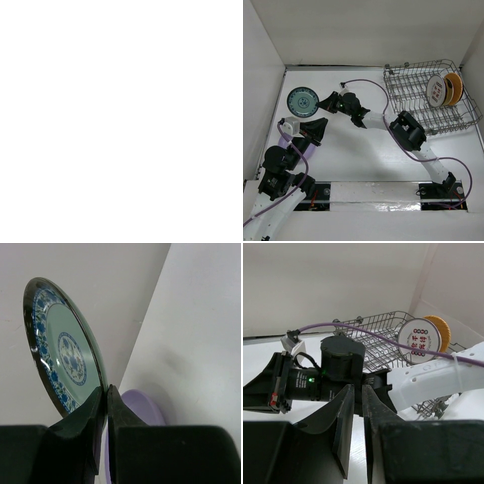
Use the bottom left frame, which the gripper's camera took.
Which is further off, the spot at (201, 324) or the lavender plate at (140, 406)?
the lavender plate at (140, 406)
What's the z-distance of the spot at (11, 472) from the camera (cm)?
2.8 cm
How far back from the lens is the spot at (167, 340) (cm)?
32.3 cm
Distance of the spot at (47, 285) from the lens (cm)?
14.1 cm
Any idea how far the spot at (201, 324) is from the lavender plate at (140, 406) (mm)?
166 mm
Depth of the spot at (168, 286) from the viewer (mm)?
354 mm
